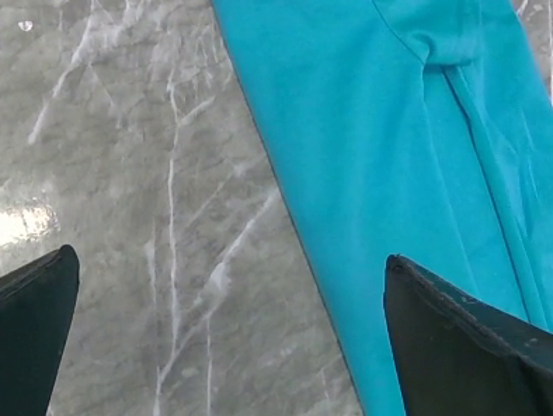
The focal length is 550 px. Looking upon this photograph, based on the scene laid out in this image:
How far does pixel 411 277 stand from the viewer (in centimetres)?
12.7

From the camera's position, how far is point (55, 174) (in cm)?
29.6

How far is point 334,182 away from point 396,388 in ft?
0.442

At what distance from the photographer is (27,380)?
0.116 metres

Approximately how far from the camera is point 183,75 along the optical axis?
1.078 feet

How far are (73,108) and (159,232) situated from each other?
8.5cm

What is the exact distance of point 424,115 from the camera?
36.3 cm

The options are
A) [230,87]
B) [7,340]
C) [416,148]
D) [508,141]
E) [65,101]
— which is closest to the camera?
[7,340]

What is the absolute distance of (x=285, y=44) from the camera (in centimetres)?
34.5

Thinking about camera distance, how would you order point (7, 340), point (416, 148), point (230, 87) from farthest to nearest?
point (416, 148) > point (230, 87) > point (7, 340)

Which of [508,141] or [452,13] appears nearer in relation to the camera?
[452,13]

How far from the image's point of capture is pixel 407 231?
1.187 feet

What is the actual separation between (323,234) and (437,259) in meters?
0.083

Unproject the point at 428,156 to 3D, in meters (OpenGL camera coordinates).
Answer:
(0.100, 0.034, -0.368)

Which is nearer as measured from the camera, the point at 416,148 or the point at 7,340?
the point at 7,340

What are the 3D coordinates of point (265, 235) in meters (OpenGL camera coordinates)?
(-0.007, -0.017, -0.337)

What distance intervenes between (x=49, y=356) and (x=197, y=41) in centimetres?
24.8

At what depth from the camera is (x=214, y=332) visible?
0.320 m

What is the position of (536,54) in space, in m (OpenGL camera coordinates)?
(0.203, 0.120, -0.435)

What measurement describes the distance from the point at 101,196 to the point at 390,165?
18.1 centimetres

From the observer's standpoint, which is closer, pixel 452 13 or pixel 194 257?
pixel 194 257

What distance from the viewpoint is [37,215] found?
29.1cm

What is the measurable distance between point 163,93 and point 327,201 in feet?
0.393
